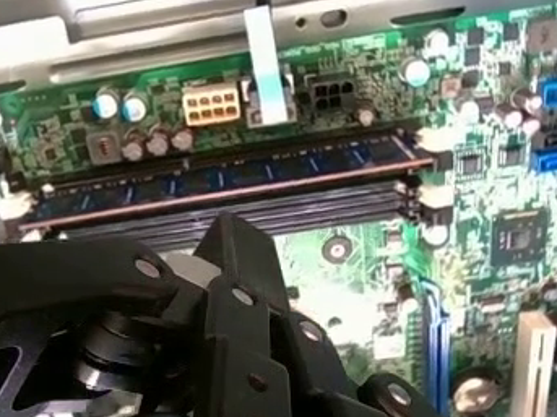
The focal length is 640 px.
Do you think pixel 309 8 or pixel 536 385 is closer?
pixel 309 8

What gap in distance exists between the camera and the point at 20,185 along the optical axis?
0.743 ft

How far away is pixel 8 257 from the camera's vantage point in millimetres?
93

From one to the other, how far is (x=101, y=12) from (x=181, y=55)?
31 mm

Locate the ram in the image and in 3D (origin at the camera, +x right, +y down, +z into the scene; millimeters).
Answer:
[220, 179], at (-20, -9, 213)

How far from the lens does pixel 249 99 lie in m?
0.212

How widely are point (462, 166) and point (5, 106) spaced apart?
0.167 meters

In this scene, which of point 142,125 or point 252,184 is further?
point 142,125

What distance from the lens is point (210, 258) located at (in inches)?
5.79

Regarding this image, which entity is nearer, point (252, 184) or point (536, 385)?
point (252, 184)

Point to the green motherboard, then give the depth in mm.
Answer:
[509,227], 260 mm

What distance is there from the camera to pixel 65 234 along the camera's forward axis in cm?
23.5

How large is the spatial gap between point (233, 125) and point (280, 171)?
2.9 cm

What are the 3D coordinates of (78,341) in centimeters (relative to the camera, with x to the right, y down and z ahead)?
(-3.3, 2.2, 10.2)

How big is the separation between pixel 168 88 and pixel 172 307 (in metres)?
0.126

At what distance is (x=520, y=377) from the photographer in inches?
11.13

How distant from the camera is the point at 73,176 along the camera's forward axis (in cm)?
23.1

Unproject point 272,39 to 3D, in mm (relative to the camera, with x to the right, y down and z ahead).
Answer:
(-3, -53, 208)

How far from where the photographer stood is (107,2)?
22.6 cm
